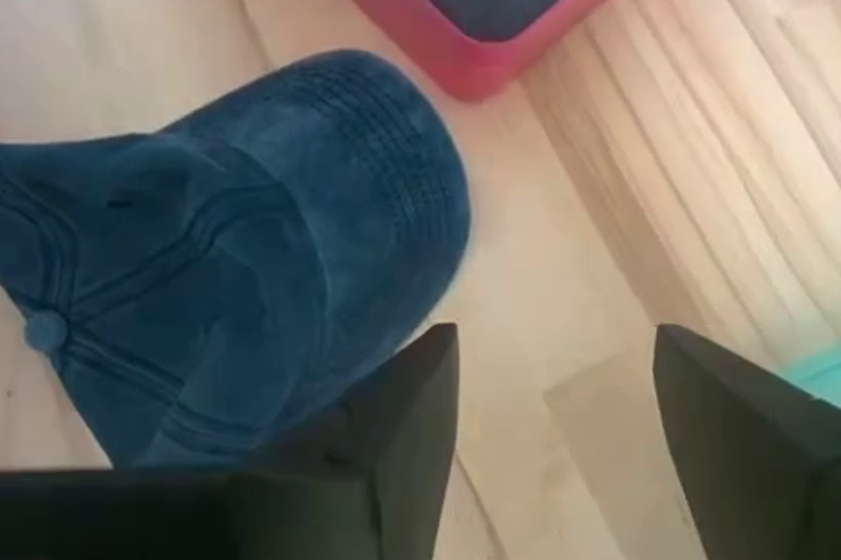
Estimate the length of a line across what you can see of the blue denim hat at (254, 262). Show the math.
Physical size ≈ 18.8 cm
Edges: (28, 319), (469, 210)
Size in the image = sqrt((469 - 28)^2 + (319 - 210)^2) = 454 px
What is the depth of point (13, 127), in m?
0.268
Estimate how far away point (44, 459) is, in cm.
23.9
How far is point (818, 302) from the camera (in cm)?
31.5
